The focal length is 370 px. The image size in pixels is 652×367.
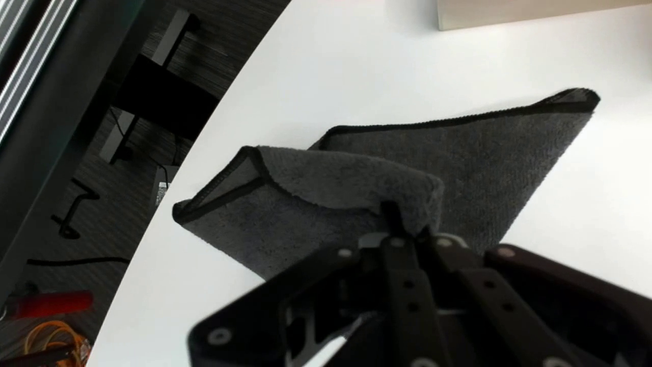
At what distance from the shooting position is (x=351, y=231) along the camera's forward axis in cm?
18.5

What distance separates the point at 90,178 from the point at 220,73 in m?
0.651

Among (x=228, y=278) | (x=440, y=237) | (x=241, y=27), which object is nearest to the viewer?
(x=440, y=237)

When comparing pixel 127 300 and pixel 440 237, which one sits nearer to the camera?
pixel 440 237

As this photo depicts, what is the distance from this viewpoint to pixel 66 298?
40.1 centimetres

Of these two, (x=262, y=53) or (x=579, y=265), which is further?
(x=262, y=53)

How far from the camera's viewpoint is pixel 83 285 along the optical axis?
137.2 centimetres

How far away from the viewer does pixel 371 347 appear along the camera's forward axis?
84 mm

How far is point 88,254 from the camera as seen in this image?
1.383 meters

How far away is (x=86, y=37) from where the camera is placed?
0.258 metres

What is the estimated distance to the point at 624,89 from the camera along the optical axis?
0.233m

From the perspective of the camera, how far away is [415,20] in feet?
0.936

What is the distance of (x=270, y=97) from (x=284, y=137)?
40 mm

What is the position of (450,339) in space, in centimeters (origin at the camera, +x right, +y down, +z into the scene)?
(2.8, 3.6, 8.6)

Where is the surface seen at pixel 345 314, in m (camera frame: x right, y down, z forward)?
(0.005, 0.043, 0.123)

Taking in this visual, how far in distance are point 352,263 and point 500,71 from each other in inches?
8.20

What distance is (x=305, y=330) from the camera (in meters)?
0.104

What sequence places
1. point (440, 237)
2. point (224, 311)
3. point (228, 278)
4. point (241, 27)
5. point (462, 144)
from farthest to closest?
1. point (241, 27)
2. point (228, 278)
3. point (462, 144)
4. point (440, 237)
5. point (224, 311)

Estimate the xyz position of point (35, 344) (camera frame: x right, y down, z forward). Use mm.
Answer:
(-1074, 583, 1369)

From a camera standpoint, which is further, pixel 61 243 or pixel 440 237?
pixel 61 243

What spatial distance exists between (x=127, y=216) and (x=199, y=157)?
1.207 meters

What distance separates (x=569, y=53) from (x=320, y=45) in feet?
0.587

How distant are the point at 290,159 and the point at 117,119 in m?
1.450
